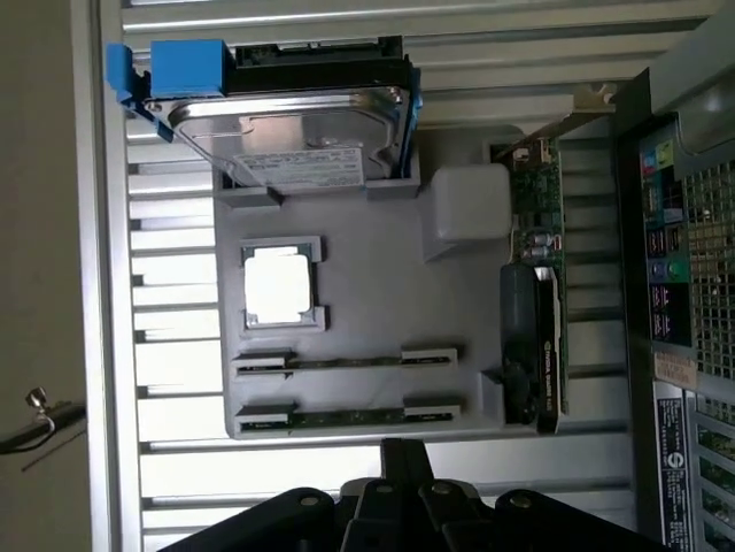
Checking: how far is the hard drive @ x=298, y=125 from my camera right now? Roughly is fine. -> about 18cm
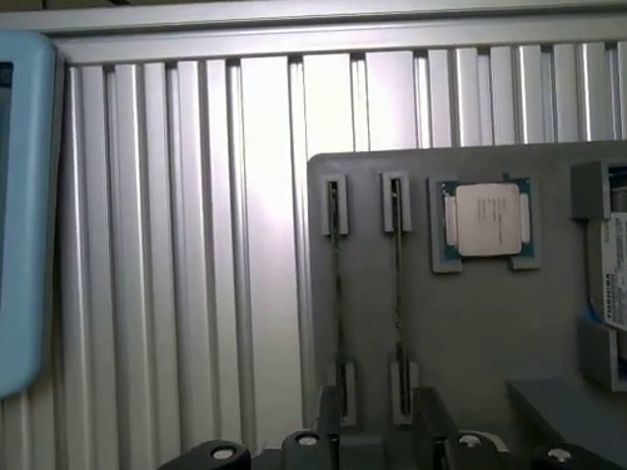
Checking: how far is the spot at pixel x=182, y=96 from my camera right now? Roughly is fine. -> about 31cm
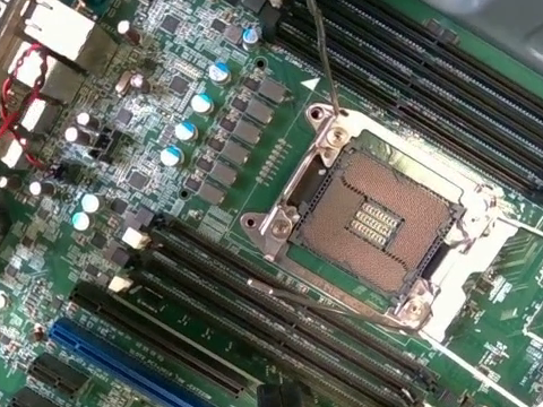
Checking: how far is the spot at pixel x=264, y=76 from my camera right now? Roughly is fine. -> about 20cm
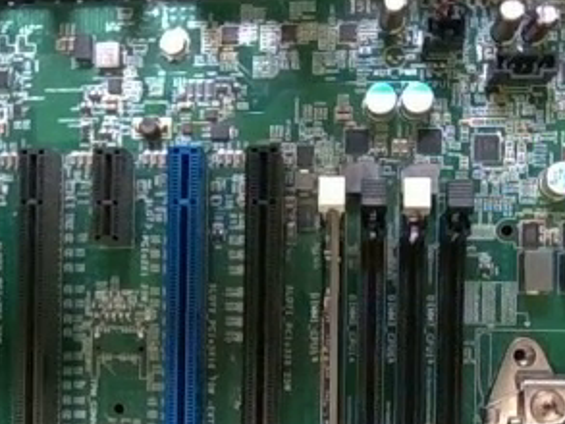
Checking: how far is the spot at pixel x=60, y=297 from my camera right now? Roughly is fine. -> about 21cm
